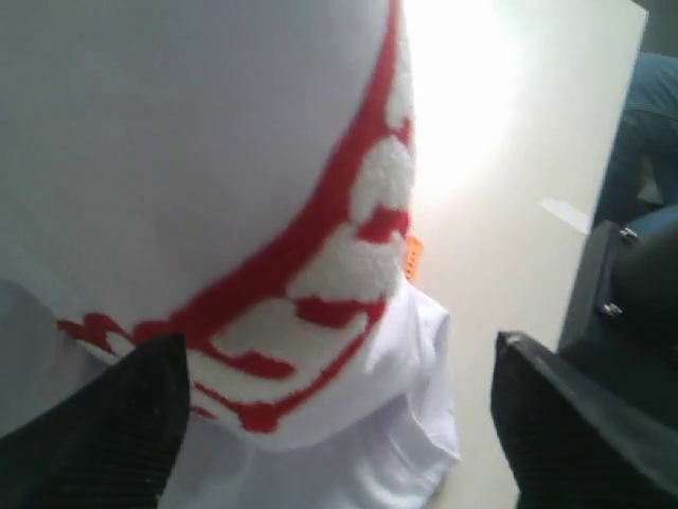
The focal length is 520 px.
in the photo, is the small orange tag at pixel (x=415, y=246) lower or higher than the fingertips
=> higher
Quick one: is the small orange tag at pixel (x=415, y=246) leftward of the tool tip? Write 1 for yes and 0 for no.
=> 0
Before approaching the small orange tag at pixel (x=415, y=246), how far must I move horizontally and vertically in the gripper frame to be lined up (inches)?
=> right: 2.0 in; down: 2.4 in
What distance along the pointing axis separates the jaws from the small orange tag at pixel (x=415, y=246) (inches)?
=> 8.8 in
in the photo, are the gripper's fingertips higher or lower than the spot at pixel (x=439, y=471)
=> higher
